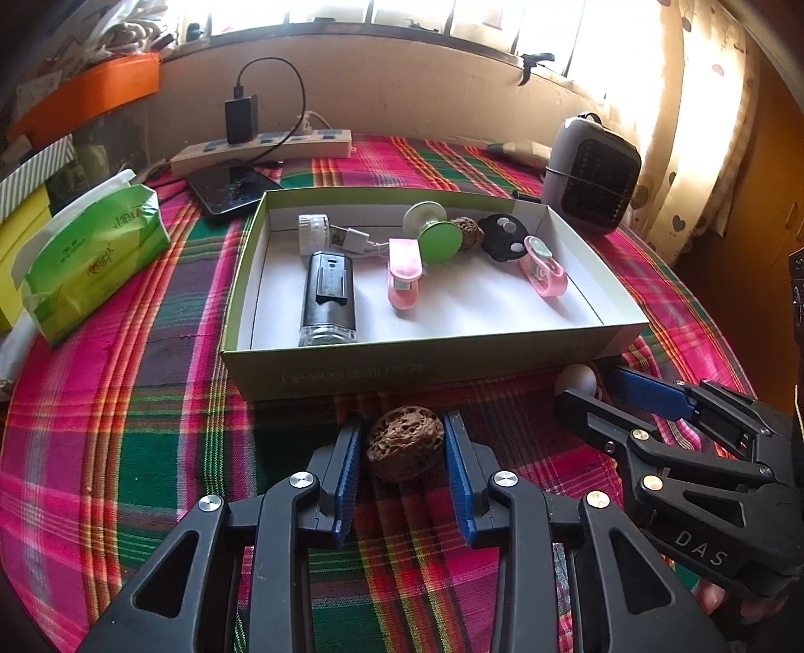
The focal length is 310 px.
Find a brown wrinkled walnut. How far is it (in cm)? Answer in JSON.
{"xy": [405, 445], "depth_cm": 9.9}
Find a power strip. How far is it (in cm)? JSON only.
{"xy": [262, 148], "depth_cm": 30.4}
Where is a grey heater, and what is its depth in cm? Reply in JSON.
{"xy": [593, 176], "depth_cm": 25.3}
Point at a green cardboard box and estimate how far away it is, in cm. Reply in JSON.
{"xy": [352, 372], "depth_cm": 12.2}
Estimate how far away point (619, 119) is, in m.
0.36
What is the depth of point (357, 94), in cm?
40.2
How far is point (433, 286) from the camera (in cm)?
19.3
